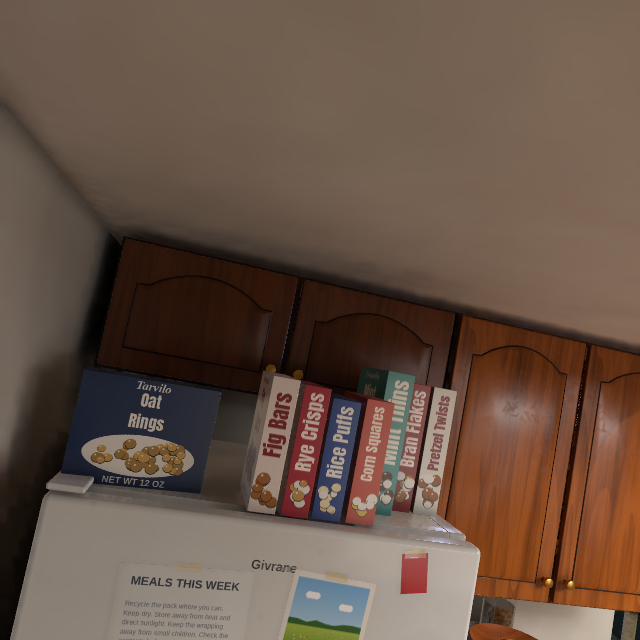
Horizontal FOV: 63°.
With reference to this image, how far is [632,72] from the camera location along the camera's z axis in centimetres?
35.7

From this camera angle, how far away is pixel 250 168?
0.689 m

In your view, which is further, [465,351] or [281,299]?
[465,351]

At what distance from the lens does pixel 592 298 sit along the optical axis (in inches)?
41.55

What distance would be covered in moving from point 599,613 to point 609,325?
1.195 m

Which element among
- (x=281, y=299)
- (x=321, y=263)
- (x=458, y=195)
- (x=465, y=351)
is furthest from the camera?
(x=465, y=351)

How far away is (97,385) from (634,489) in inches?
58.65

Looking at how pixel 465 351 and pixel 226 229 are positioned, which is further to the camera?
pixel 465 351

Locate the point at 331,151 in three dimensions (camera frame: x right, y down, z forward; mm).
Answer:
(13, -188, 584)

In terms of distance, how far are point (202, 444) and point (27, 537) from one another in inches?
22.33

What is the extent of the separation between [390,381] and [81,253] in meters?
0.718

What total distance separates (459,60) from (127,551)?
0.831m

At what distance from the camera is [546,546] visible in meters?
1.460

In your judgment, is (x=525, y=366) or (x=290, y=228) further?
(x=525, y=366)

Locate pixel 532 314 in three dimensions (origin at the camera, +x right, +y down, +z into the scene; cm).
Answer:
(55.8, -1.4, 137.3)

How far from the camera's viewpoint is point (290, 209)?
0.842 meters

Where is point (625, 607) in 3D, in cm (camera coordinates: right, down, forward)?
(88.0, 82.8, 150.8)

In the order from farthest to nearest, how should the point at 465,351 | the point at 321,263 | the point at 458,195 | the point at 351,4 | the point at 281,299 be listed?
the point at 465,351, the point at 281,299, the point at 321,263, the point at 458,195, the point at 351,4

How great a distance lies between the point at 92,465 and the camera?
901 mm

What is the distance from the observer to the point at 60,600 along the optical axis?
32.03 inches

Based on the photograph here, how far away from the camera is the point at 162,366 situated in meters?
1.256

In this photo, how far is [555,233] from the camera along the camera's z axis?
2.333 ft

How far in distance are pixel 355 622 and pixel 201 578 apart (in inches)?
11.09
